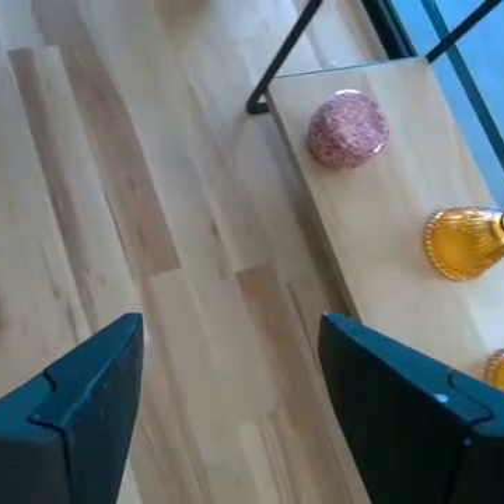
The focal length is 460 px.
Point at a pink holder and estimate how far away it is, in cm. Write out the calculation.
Position in the image: (347, 135)
Endpoints: (318, 160), (376, 103)
Apparent span = sqrt((376 - 318)^2 + (160 - 103)^2) = 81 px
Real span: about 6.8 cm
Distance = focal length * real span / apparent span = 460 * 6.8 / 81 = 38.6 cm
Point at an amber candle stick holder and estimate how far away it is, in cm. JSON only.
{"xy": [472, 233], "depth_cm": 38.6}
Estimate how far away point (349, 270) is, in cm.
38.1
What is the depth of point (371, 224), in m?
0.400
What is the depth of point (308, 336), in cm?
40.5
